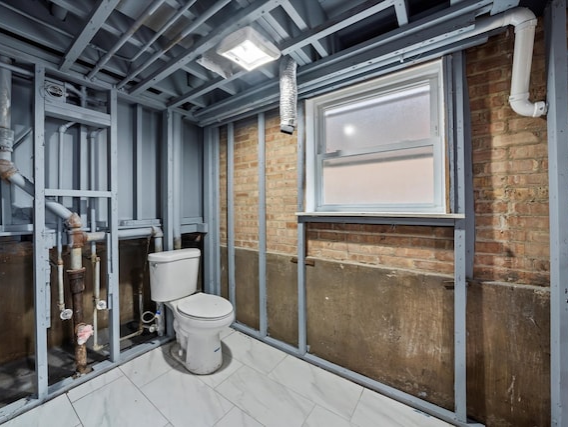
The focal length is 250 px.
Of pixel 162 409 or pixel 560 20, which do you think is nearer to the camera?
pixel 560 20

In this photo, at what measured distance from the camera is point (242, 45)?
1352mm

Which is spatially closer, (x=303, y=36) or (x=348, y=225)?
(x=303, y=36)

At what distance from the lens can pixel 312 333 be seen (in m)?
1.98

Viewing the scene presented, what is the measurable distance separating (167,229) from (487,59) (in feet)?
8.38

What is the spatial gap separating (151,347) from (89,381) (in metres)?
0.44

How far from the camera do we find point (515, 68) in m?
1.20

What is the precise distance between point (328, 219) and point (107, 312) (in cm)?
218

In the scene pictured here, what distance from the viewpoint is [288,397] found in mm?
1602

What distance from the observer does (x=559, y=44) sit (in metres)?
1.13

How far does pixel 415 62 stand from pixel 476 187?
2.69ft

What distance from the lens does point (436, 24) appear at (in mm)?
1286

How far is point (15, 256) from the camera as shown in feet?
5.68

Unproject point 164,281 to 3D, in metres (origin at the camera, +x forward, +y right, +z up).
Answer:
(2.01, -1.00, -0.56)

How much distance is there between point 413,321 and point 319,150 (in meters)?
1.36

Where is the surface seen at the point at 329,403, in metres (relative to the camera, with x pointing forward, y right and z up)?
(1.56, 0.29, -1.20)

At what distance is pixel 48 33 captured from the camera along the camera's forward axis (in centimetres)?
144

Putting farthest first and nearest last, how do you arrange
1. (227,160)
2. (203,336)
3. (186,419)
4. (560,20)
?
1. (227,160)
2. (203,336)
3. (186,419)
4. (560,20)

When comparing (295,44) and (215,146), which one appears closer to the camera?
(295,44)

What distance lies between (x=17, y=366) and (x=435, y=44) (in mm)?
3438

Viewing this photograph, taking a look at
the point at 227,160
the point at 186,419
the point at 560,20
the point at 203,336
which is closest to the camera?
the point at 560,20

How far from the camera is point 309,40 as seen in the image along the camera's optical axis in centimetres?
139

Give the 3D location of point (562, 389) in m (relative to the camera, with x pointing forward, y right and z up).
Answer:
(1.11, 1.22, -0.77)
